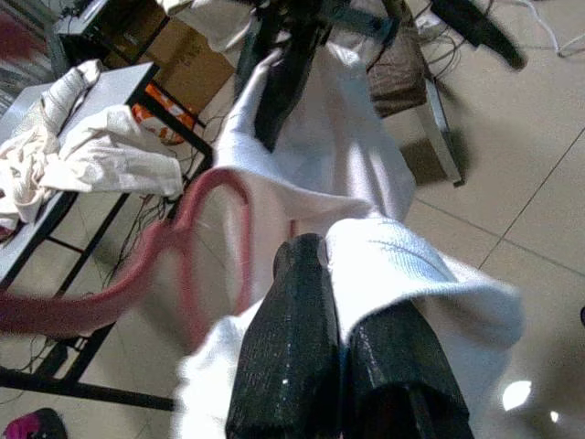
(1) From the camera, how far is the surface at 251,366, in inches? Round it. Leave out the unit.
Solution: 2
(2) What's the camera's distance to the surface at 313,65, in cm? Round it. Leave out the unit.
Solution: 21
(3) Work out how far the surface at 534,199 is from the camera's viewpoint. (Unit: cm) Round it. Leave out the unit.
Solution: 88
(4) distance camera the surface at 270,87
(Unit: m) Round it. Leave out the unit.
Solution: 0.20
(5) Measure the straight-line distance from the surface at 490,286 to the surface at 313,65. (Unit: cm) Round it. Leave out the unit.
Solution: 18
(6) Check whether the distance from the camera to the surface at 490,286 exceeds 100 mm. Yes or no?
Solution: No
